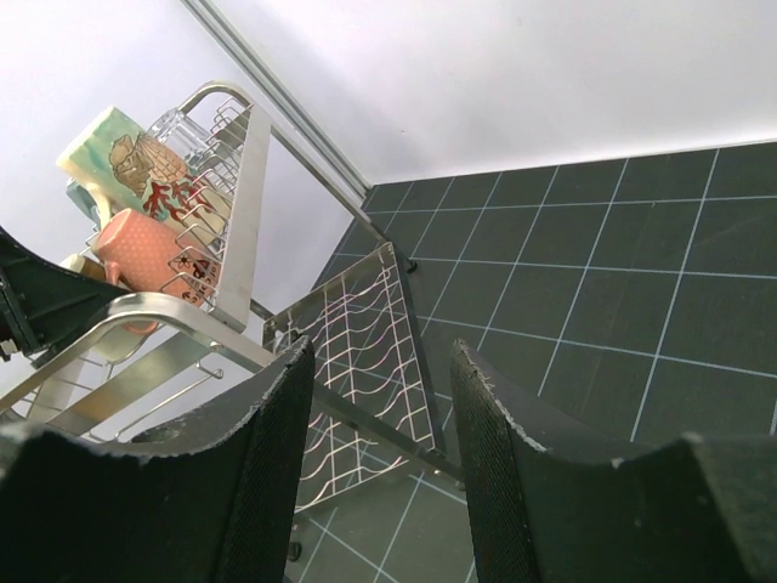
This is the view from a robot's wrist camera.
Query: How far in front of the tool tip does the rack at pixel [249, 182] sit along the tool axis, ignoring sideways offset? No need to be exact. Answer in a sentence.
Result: It's 29 centimeters.
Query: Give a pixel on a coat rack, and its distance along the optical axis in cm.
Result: This photo doesn't show any coat rack.
